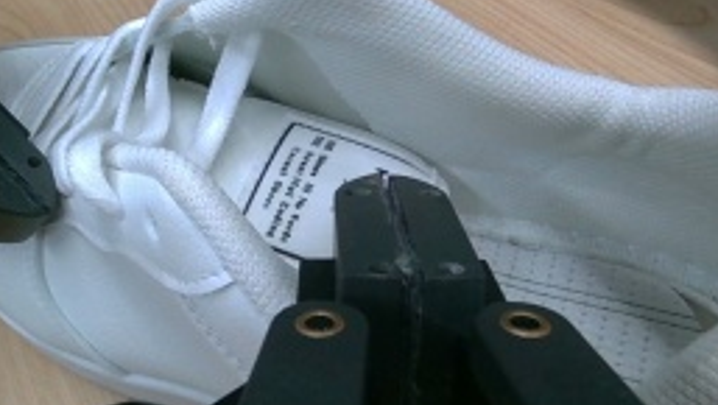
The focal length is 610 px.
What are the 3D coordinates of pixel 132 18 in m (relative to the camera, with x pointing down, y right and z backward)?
(-0.089, -0.109, -0.288)

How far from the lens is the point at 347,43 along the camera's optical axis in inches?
4.63

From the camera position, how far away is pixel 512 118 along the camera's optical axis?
0.386 feet

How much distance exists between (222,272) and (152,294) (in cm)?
2.9

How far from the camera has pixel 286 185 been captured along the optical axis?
0.13 metres

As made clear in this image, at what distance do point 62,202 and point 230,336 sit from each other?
0.05 m

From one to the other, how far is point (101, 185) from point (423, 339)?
0.08 m

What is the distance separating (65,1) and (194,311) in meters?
0.25

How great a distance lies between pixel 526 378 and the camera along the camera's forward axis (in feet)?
0.21

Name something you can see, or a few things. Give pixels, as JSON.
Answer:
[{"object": "tongue", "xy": [333, 174]}]

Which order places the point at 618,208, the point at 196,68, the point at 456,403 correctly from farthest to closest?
1. the point at 196,68
2. the point at 618,208
3. the point at 456,403

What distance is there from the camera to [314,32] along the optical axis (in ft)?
0.39

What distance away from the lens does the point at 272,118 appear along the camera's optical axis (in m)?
0.14

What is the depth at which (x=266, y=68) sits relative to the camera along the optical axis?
0.458ft

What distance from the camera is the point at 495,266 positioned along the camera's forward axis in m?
0.15

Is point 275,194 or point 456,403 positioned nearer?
point 456,403

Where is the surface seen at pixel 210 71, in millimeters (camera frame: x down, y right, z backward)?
(-33, -37, -151)
